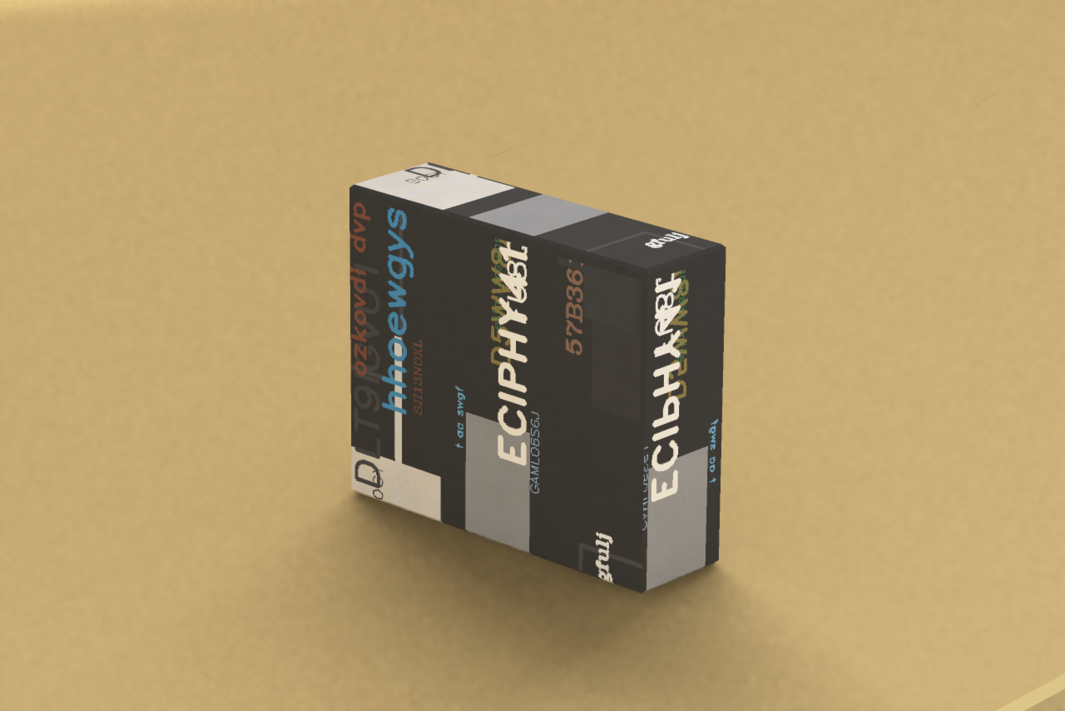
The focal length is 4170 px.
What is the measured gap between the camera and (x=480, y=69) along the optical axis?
1.336 m

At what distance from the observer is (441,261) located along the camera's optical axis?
3.086 feet

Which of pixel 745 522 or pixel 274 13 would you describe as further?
pixel 274 13

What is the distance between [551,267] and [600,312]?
1.6 cm

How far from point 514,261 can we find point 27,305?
0.740ft

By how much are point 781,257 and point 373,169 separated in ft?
0.466

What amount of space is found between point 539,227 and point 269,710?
132 mm

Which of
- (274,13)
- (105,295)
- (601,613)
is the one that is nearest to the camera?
(601,613)

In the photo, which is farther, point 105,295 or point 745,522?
point 105,295

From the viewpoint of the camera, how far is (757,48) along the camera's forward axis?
53.64 inches

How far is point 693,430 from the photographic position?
0.922 m

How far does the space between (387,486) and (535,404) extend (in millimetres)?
57

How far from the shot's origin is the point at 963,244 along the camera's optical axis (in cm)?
116.5

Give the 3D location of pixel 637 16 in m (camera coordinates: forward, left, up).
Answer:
(1.401, -0.035, 0.114)

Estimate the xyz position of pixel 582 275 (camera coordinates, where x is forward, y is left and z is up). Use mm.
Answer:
(911, -11, 18)

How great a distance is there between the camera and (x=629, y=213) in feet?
3.905

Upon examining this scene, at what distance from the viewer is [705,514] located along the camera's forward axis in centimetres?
93.2

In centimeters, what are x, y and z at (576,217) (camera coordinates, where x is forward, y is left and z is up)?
(93.2, -1.0, 3.1)

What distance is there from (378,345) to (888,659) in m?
0.149

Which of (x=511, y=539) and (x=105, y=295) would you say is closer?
(x=511, y=539)

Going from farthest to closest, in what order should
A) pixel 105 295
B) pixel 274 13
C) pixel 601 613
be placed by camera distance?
1. pixel 274 13
2. pixel 105 295
3. pixel 601 613

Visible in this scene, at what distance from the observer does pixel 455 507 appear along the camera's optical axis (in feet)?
3.139

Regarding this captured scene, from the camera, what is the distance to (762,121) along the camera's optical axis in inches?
50.42
